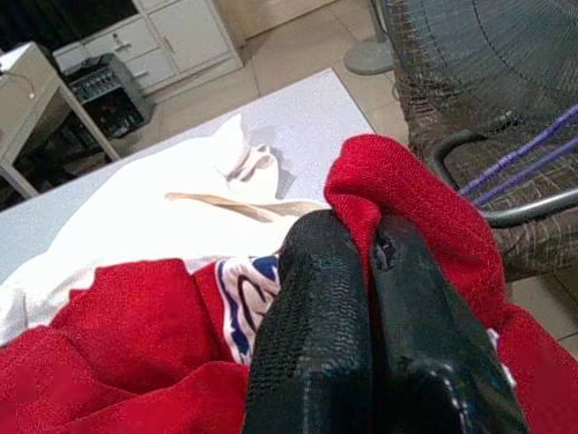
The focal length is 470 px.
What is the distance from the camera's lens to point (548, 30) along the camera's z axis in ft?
1.783

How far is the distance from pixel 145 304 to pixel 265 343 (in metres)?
0.222

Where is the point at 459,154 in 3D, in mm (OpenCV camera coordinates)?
(312, -114, 844)

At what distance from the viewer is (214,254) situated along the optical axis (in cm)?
35.5

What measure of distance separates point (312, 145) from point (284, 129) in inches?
2.28

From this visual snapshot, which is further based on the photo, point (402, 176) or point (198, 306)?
point (198, 306)

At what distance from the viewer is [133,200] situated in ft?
1.347

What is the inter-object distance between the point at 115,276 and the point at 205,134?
0.992 ft

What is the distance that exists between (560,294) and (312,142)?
84.3cm

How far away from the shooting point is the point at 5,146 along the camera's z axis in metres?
1.166

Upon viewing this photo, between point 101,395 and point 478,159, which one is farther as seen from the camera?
point 478,159

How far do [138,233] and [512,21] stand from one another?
1.592ft

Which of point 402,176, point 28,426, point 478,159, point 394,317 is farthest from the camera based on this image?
point 478,159

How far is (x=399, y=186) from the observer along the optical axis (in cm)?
9.1

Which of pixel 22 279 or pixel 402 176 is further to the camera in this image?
pixel 22 279

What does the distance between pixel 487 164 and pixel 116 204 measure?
628 millimetres

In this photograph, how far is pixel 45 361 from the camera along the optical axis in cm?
21.9

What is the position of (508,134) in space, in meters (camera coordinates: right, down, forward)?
(0.342, -0.128, 0.712)

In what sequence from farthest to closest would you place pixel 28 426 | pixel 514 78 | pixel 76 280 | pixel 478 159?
pixel 478 159
pixel 514 78
pixel 76 280
pixel 28 426

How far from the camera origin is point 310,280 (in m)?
0.067

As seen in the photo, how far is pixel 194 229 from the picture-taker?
37.1 cm

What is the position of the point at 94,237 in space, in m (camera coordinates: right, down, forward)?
(-0.159, 0.017, 0.396)

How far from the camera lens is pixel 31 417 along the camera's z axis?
200 millimetres
